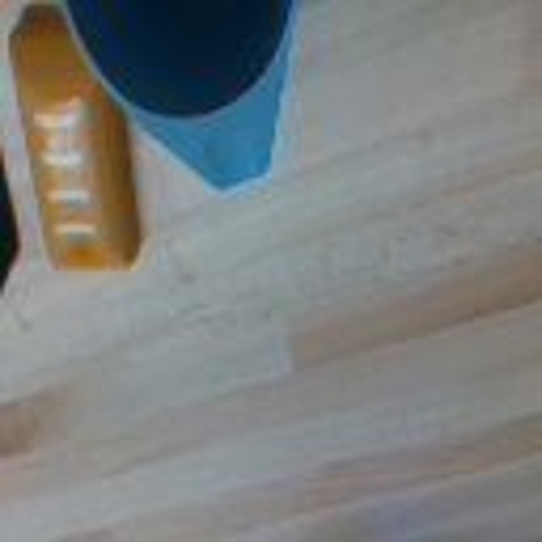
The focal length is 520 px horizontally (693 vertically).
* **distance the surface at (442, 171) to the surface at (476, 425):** 0.158 meters
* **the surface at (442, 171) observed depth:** 0.299 meters
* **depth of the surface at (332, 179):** 0.301 meters
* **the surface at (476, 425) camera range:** 0.380 meters
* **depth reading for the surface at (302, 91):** 0.279 meters
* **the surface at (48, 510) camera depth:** 0.414 meters
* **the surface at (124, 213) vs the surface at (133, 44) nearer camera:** the surface at (133, 44)
